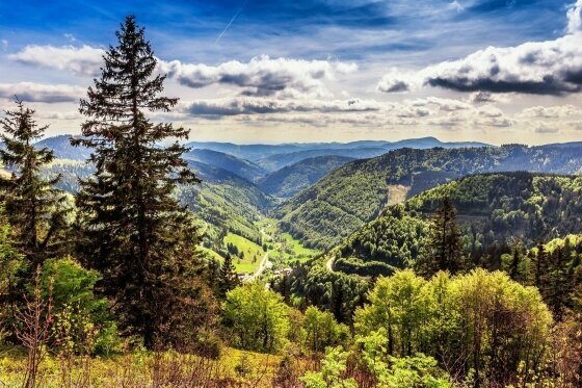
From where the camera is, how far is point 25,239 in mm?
26092

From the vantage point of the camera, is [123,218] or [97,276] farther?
[123,218]

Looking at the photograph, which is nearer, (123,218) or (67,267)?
(67,267)

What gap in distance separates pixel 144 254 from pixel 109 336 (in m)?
6.03

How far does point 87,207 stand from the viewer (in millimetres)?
24099

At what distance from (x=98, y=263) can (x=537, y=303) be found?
43.2m

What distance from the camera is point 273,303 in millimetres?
62153

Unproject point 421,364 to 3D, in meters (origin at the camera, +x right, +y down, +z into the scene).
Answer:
(2.48, 3.24, 7.88)

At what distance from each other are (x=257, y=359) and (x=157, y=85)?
2125 centimetres

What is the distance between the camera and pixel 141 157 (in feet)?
79.3

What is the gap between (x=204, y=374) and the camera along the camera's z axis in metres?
8.40

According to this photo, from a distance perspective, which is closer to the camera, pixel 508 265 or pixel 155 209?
pixel 155 209

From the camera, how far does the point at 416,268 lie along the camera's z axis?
211ft

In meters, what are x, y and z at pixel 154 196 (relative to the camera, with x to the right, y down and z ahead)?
(-8.09, 0.13, 24.71)

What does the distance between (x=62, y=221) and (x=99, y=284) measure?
6.79 metres

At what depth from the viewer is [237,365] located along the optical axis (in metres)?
23.7

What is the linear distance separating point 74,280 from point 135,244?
6.38 meters

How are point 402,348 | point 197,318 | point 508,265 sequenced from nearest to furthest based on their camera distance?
point 197,318
point 402,348
point 508,265

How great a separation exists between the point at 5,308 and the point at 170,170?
13.5 meters

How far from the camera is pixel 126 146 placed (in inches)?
925

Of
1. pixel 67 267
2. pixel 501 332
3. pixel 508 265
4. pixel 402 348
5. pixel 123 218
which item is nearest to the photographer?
pixel 67 267

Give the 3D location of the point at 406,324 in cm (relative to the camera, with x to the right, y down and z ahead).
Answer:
(1314, 1474, 4700)

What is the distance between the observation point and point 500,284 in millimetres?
43310
